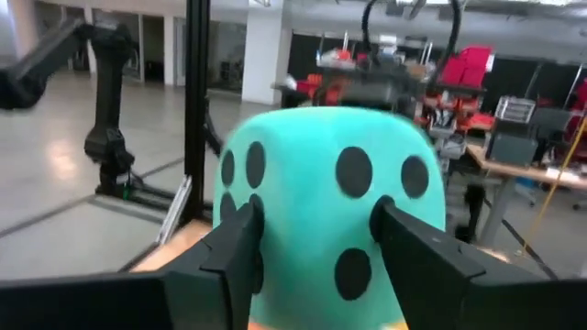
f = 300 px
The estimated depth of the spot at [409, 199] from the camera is 0.108 m.
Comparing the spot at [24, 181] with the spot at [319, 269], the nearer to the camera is the spot at [319, 269].
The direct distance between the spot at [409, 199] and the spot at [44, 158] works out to 2.892 m.
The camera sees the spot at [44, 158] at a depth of 2.244 m.
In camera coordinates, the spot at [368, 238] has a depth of 0.098 m.
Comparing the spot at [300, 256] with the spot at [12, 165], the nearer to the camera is the spot at [300, 256].
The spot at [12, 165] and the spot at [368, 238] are 2.851 m apart.
